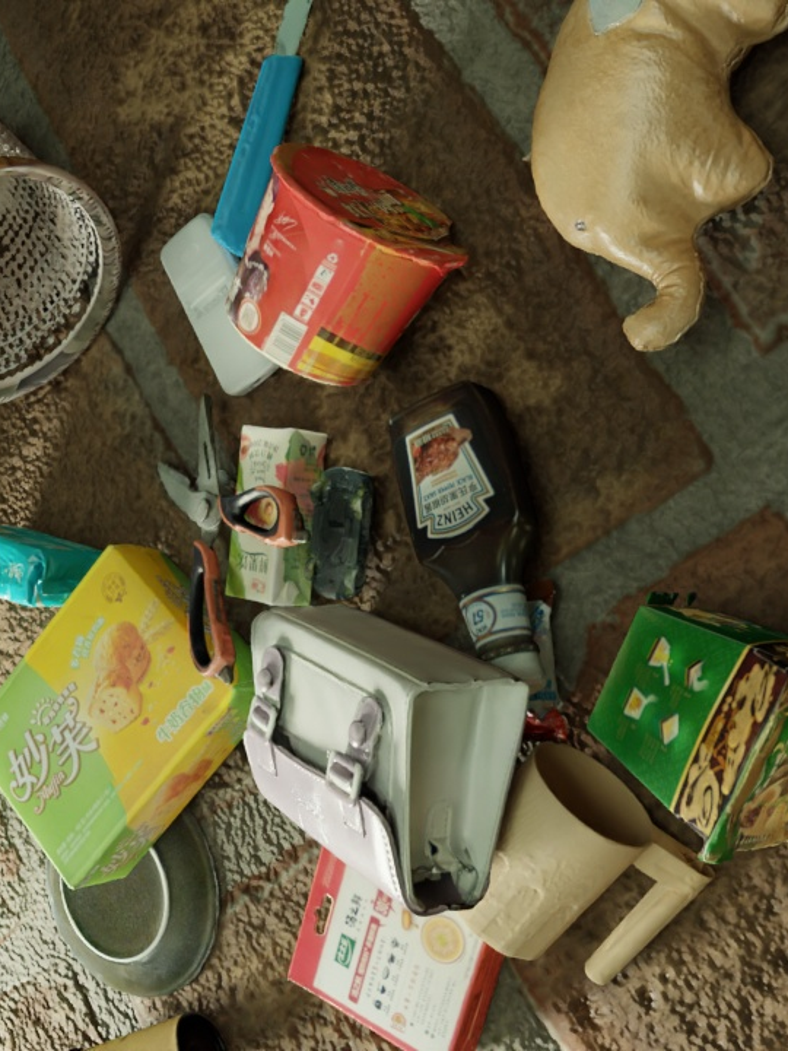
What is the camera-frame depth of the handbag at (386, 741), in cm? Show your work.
Edge pixels: (410, 631), (410, 912)
Real size parallel to the image plane ≈ 17.4 cm
Size in pixels = 912 − 631 = 281 px
Focal length ≈ 1340 px
Depth = focal length × real size / size in pixels = 1340 × 17.4 / 281 = 83.0 cm
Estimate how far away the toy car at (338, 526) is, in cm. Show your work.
Edge pixels: (344, 467), (339, 600)
Real size parallel to the image plane ≈ 9.1 cm
Size in pixels = √((344 − 339)² + (600 − 467)²) = 133 px
Depth = focal length × real size / size in pixels = 1340 × 9.1 / 133 = 91.7 cm
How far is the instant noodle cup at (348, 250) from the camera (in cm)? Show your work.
Edge pixels: (385, 173), (297, 375)
Real size parallel to the image plane ≈ 14.2 cm
Size in pixels = √((385 − 297)² + (375 − 173)²) = 220 px
Depth = focal length × real size / size in pixels = 1340 × 14.2 / 220 = 86.5 cm
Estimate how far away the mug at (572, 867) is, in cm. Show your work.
Edge pixels: (518, 769), (670, 922)
Real size parallel to the image plane ≈ 12.9 cm
Size in pixels = √((670 − 518)² + (922 − 769)²) = 216 px
Depth = focal length × real size / size in pixels = 1340 × 12.9 / 216 = 80.0 cm
